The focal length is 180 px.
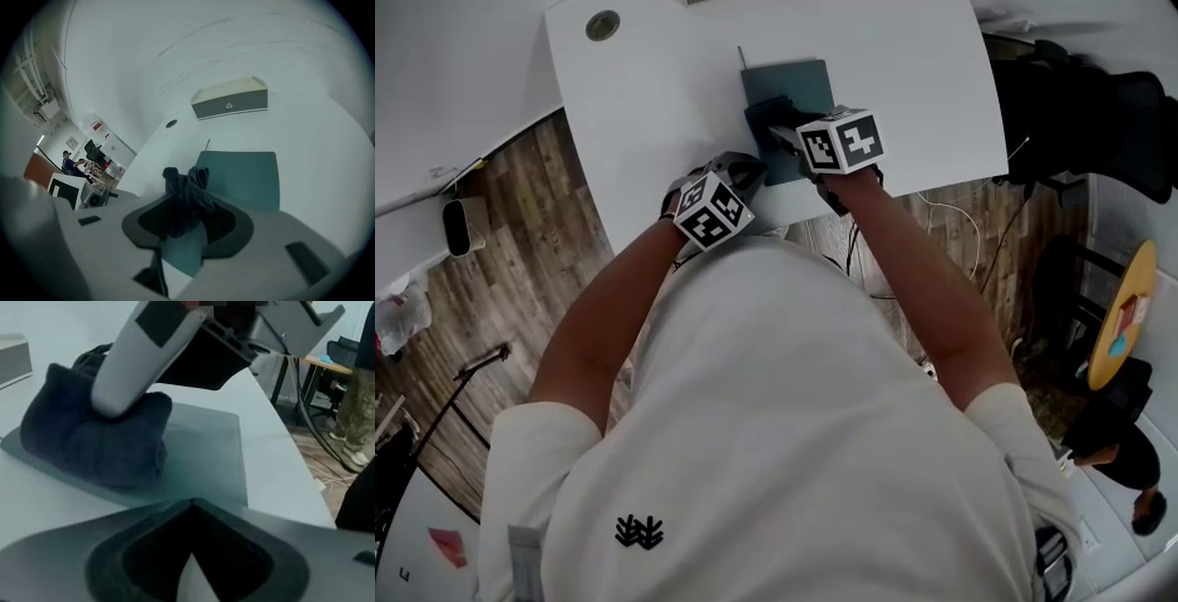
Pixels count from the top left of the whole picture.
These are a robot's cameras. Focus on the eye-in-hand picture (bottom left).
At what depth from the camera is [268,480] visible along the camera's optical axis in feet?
0.523

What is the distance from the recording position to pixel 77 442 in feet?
0.354

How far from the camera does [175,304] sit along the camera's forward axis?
0.081 m

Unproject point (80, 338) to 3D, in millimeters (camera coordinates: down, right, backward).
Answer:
(-354, -359, -476)

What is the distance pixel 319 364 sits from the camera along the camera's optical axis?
1526 millimetres

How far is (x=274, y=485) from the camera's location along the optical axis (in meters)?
0.156

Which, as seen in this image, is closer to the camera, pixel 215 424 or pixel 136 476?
pixel 136 476

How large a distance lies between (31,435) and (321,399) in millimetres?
2774

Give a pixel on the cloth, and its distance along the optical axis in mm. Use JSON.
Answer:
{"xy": [98, 437], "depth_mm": 109}

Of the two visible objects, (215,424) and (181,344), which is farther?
(215,424)

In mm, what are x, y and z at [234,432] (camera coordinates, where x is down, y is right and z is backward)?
(-20, 52, -204)

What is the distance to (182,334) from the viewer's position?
88 mm

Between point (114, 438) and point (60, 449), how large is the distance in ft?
0.124

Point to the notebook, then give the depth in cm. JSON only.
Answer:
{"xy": [208, 454], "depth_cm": 17.1}

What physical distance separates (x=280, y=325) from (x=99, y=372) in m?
0.124

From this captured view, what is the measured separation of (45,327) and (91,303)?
0.202 meters

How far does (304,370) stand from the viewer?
1.877 meters

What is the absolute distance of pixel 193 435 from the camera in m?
0.188

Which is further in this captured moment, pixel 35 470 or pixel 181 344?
pixel 35 470
